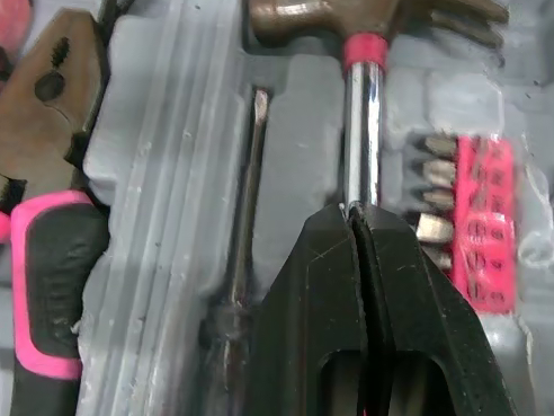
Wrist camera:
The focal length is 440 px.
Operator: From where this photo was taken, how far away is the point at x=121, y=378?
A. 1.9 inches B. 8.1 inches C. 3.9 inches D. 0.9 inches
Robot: C.
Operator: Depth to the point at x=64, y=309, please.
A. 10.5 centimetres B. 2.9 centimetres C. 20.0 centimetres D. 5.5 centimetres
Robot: A.
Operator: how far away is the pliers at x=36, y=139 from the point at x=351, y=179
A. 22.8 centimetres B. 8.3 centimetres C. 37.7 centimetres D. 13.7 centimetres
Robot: B.
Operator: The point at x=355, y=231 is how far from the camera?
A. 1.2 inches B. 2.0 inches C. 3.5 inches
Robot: C.
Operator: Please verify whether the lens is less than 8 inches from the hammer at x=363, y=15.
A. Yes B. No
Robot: A.
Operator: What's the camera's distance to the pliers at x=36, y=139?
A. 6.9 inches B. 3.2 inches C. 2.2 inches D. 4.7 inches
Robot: D.
